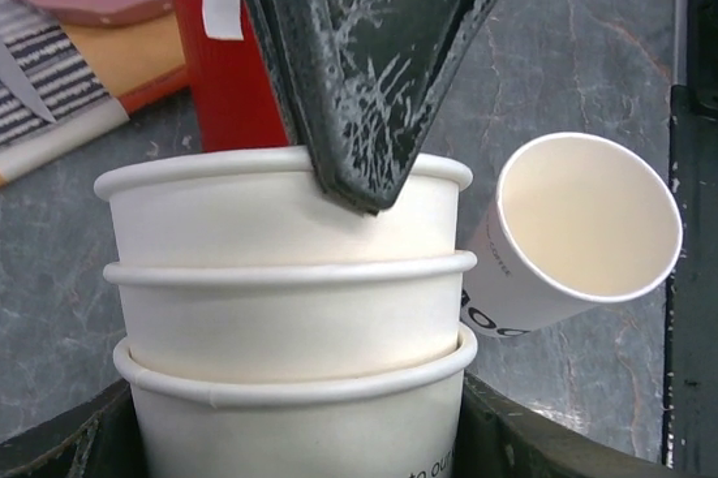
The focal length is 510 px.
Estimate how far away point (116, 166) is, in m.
0.354
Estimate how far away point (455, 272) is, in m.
0.093
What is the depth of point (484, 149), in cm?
37.9
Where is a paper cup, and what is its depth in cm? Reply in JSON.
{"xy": [322, 322], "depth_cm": 7.9}
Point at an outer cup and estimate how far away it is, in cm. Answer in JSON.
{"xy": [580, 231], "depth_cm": 27.4}
